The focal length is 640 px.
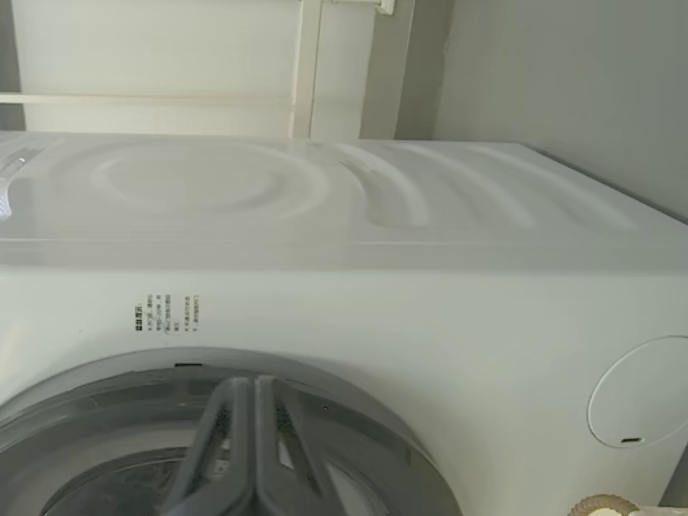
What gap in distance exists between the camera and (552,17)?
2.651 ft

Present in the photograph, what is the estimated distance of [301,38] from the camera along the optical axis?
1.149m

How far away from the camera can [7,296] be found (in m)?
0.360

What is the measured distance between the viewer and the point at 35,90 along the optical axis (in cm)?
107.9

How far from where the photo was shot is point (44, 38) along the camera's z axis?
105.3cm

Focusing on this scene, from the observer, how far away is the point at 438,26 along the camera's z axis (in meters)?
1.110
